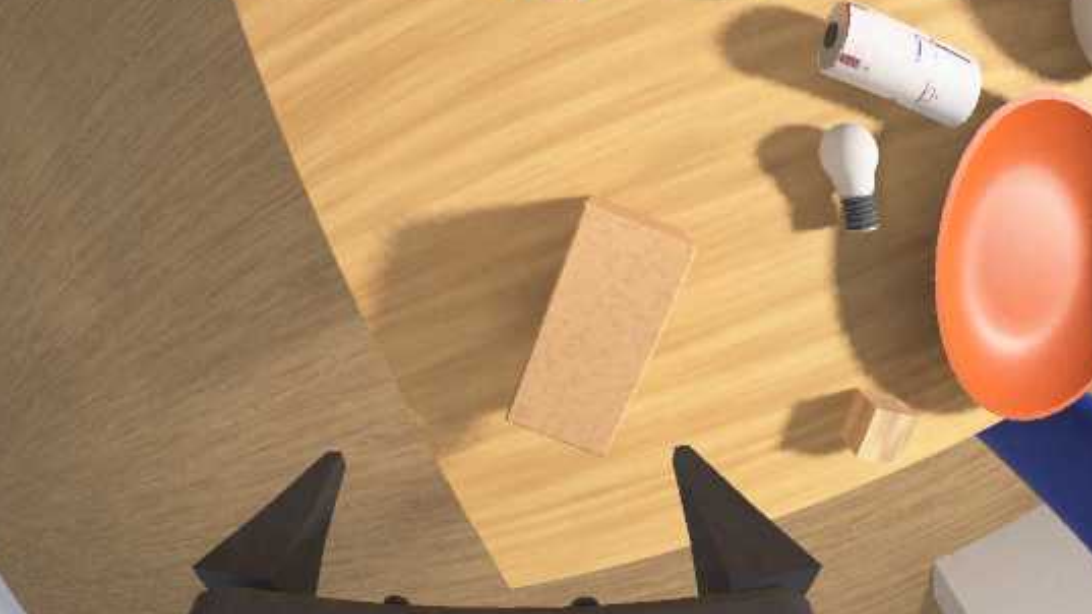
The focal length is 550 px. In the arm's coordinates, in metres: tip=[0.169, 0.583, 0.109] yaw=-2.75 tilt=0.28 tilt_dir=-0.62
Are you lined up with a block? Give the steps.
Block: pixel (877, 425)
Spot straight below the gripper: (534, 386)
Offset right in the image ≈ 0.121 m
Offset up in the image ≈ -0.005 m
Image right, in the arm's axes = (cos(yaw), sin(yaw)) = (cos(-2.75), sin(-2.75)) = (-0.924, -0.382)
Image up, in the arm's axes = (-sin(yaw), cos(yaw)) = (0.382, -0.924)
Move = offset right * image right + offset up * image up = 0.121 * (-0.924, -0.382) + (-0.005) * (0.382, -0.924) = (-0.114, -0.042) m
Target = tip + move = (0.169, 0.583) + (-0.114, -0.042) = (0.055, 0.541) m
Distance to move = sqrt((-0.114)^2 + (-0.042)^2) = 0.121 m
Lined up (within 0.02 m)? 0.121 >= 0.02, so no
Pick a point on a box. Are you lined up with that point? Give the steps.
Box: pixel (600, 324)
Spot straight below the gripper: (534, 386)
Offset right in the image ≈ 0.025 m
Offset up in the image ≈ 0.037 m
Image right, in the arm's axes = (cos(yaw), sin(yaw)) = (cos(-2.75), sin(-2.75)) = (-0.924, -0.382)
Image up, in the arm's axes = (-sin(yaw), cos(yaw)) = (0.382, -0.924)
Move = offset right * image right + offset up * image up = 0.025 * (-0.924, -0.382) + 0.037 * (0.382, -0.924) = (-0.009, -0.044) m
Target = tip + move = (0.169, 0.583) + (-0.009, -0.044) = (0.160, 0.539) m
Distance to move = sqrt((-0.009)^2 + (-0.044)^2) = 0.045 m
Lined up (within 0.02 m)? 0.045 >= 0.02, so no
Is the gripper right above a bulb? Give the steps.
Bulb: pixel (853, 173)
Spot straight below the gripper: (534, 386)
Offset right in the image ≈ 0.102 m
Offset up in the image ≈ 0.078 m
Image right, in the arm's axes = (cos(yaw), sin(yaw)) = (cos(-2.75), sin(-2.75)) = (-0.924, -0.382)
Image up, in the arm's axes = (-sin(yaw), cos(yaw)) = (0.382, -0.924)
Move = offset right * image right + offset up * image up = 0.102 * (-0.924, -0.382) + 0.078 * (0.382, -0.924) = (-0.064, -0.111) m
Target = tip + move = (0.169, 0.583) + (-0.064, -0.111) = (0.105, 0.472) m
Distance to move = sqrt((-0.064)^2 + (-0.111)^2) = 0.128 m
Lined up (within 0.02 m)? 0.128 >= 0.02, so no
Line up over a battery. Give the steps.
Battery: pixel (899, 64)
Spot straight below the gripper: (534, 386)
Offset right in the image ≈ 0.116 m
Offset up in the image ≈ 0.112 m
Image right, in the arm's axes = (cos(yaw), sin(yaw)) = (cos(-2.75), sin(-2.75)) = (-0.924, -0.382)
Image up, in the arm's axes = (-sin(yaw), cos(yaw)) = (0.382, -0.924)
Move = offset right * image right + offset up * image up = 0.116 * (-0.924, -0.382) + 0.112 * (0.382, -0.924) = (-0.064, -0.148) m
Target = tip + move = (0.169, 0.583) + (-0.064, -0.148) = (0.105, 0.435) m
Distance to move = sqrt((-0.064)^2 + (-0.148)^2) = 0.161 m
Lined up already (within 0.02 m)? 0.161 >= 0.02, so no
